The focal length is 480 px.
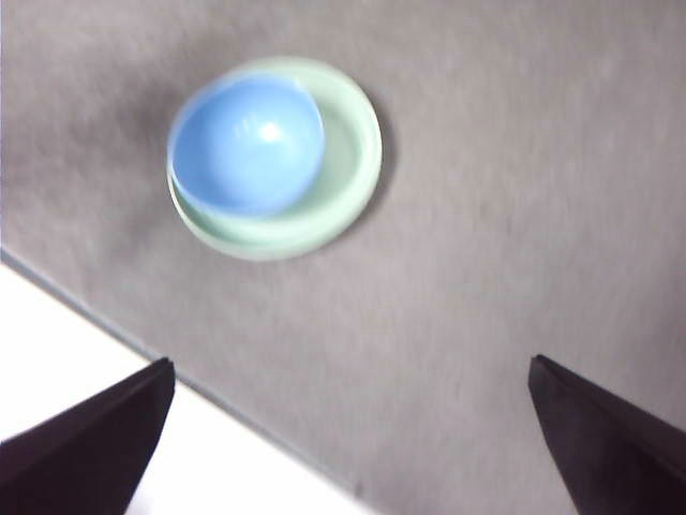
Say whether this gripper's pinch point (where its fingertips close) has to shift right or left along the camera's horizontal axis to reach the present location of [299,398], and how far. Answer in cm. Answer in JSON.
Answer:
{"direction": "left", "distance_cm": 4.3}

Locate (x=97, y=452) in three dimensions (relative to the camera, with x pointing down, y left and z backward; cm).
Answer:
(3.7, 4.8, -9.2)

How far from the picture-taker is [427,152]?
17.63 inches

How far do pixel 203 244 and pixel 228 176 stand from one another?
6.8 centimetres

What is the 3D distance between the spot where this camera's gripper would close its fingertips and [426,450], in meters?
0.279

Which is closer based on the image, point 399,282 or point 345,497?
point 345,497

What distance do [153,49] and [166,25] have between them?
1.35 inches

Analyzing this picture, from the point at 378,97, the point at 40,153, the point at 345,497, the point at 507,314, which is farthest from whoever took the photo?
the point at 40,153

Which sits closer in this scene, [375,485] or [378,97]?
[375,485]

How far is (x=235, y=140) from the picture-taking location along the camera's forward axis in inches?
18.00

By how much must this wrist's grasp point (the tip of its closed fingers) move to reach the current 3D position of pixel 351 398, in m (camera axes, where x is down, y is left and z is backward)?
(0.085, 0.001, -0.265)

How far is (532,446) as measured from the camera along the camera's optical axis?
0.361 m

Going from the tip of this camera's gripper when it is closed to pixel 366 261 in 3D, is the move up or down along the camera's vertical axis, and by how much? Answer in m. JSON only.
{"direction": "up", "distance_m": 0.025}

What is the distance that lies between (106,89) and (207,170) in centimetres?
18.5

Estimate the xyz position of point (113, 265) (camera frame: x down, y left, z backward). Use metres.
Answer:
(0.009, 0.224, -0.455)

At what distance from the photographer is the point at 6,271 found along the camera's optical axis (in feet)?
1.530

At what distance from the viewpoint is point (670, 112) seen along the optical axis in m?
0.428

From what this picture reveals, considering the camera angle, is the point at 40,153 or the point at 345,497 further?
the point at 40,153

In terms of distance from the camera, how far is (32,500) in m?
0.076

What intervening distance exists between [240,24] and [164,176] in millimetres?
191

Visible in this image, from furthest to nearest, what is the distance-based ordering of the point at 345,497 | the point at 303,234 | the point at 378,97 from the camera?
the point at 378,97, the point at 303,234, the point at 345,497

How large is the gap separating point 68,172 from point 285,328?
287 millimetres

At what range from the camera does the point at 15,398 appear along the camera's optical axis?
1.393 ft

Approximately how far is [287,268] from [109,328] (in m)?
0.169

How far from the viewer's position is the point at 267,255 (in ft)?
1.430

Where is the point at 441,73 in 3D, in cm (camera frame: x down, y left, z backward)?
(-17.8, -8.7, -47.3)

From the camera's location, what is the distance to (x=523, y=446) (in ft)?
1.185
